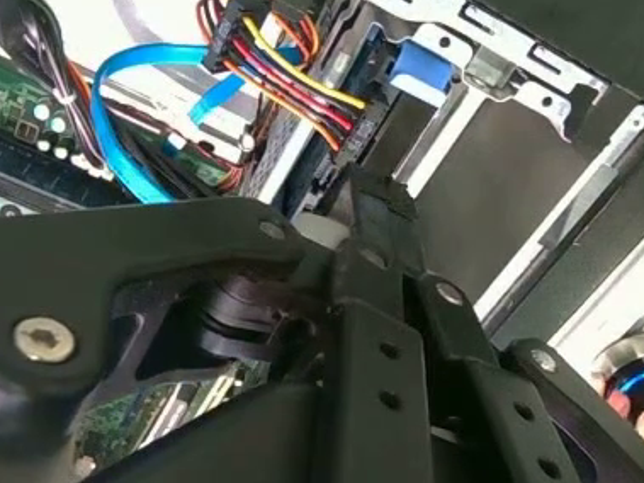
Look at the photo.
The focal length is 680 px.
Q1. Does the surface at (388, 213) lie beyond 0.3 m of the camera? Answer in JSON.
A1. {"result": false}

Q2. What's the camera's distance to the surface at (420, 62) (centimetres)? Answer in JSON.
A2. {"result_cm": 19.6}

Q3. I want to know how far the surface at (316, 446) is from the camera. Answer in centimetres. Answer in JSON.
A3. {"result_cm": 7.5}

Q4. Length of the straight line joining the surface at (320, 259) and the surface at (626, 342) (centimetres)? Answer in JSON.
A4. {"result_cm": 40.0}

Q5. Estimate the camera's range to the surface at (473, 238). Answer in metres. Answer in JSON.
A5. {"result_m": 0.302}

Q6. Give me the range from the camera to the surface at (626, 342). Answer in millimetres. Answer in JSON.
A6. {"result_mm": 457}

